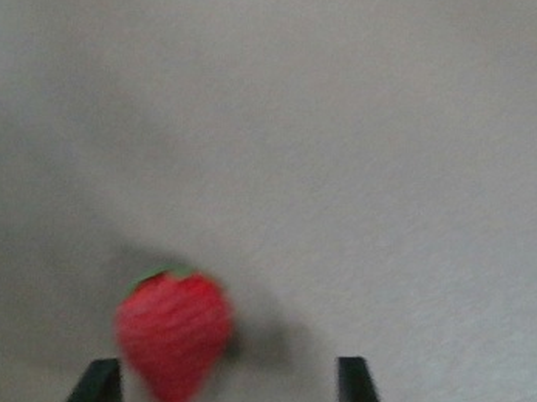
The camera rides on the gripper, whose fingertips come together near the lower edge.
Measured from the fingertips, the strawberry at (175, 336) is 20 millimeters away.
